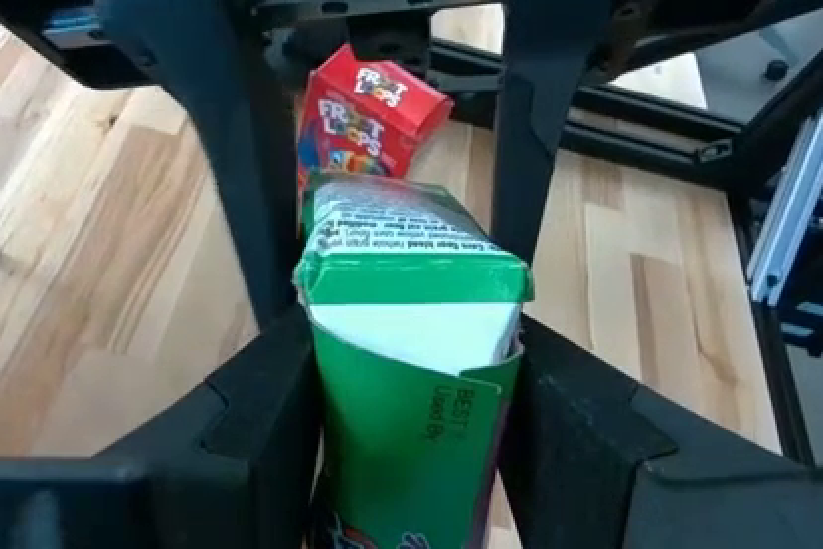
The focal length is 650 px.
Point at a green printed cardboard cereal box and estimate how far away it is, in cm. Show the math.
Position in the image: (414, 291)
Edge pixels: (321, 372), (515, 372)
Span in pixels = 515 - 321 = 194 px
True span: about 2.5 cm
Distance from the camera = focal length * true span / span in pixels = 650 * 2.5 / 194 = 8.4 cm
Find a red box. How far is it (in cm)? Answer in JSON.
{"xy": [374, 112], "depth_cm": 36.1}
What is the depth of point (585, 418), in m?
0.067
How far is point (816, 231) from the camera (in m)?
0.559
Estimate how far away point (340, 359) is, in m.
0.082
